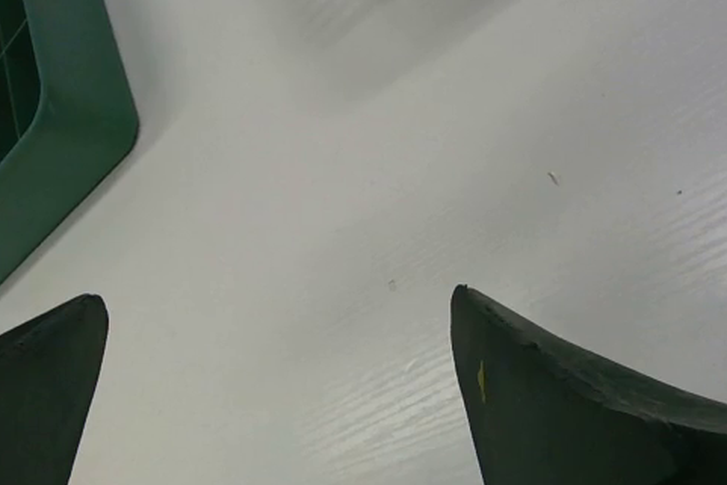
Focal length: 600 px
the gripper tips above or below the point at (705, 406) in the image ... above
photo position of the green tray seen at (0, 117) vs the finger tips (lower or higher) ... higher
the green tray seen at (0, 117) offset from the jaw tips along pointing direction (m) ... 0.310
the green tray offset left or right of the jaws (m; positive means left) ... 0.241
